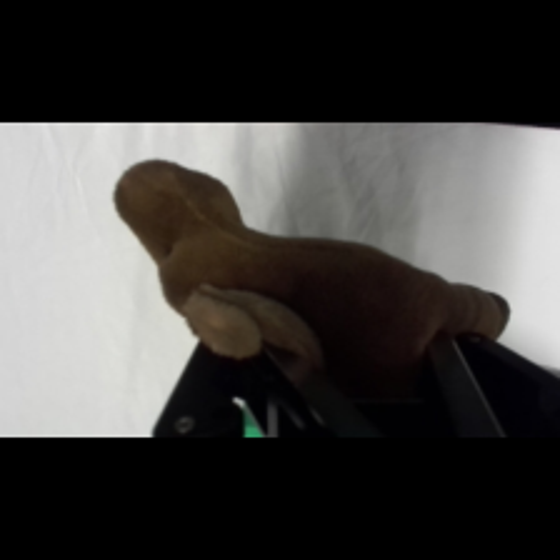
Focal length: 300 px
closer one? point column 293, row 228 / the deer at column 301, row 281 I'd say the deer at column 301, row 281.
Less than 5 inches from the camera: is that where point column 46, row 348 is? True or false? false
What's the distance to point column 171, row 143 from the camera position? Close to 11.7 inches.
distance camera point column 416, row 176 Maybe 11.6 inches.
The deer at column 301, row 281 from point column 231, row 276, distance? Straight line: 1.0 inches.
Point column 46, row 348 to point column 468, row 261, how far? 17.1 inches
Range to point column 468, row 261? It's about 11.6 inches away.
